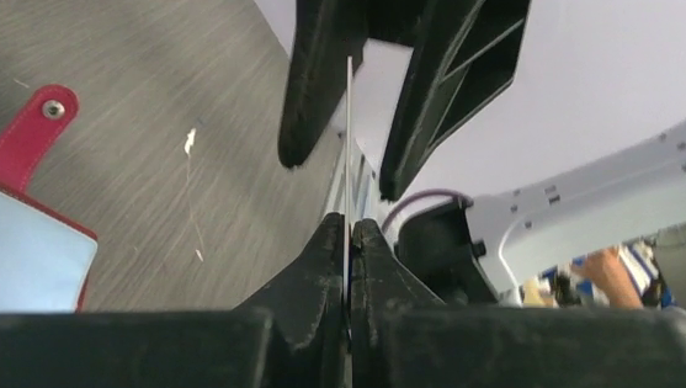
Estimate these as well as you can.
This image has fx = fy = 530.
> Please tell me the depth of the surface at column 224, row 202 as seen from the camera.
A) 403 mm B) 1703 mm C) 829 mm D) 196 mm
A
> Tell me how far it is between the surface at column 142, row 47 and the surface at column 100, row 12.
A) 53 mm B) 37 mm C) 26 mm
B
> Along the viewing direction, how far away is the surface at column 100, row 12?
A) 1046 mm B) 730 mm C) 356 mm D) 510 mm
C
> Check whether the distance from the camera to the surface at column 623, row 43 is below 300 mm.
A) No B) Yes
A
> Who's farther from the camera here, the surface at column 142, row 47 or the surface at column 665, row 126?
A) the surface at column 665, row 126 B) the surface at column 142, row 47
A
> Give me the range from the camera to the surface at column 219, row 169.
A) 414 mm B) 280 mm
A
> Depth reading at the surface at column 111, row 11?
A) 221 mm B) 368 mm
B
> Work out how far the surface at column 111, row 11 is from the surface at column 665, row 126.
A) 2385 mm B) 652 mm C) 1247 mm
B
